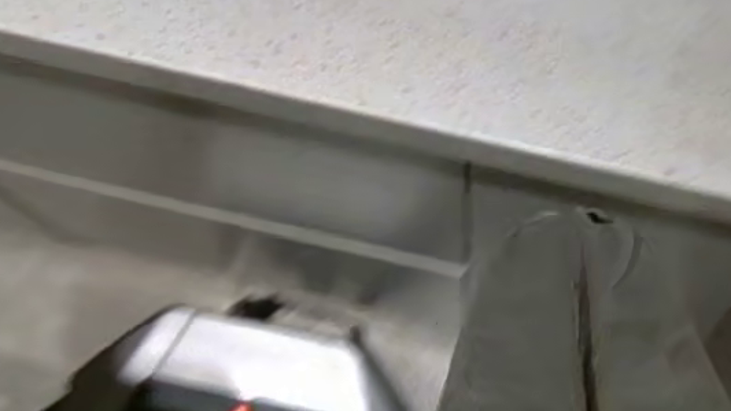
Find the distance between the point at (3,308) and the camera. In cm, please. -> Depth: 137.8 centimeters.
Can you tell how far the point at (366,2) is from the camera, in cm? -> About 59.3 centimeters.
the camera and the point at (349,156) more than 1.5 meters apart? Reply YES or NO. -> NO
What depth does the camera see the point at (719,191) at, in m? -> Roughly 0.532 meters from the viewpoint.
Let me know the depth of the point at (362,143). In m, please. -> Around 0.614 meters.
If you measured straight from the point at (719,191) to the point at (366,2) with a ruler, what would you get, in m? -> Estimated: 0.256 meters.
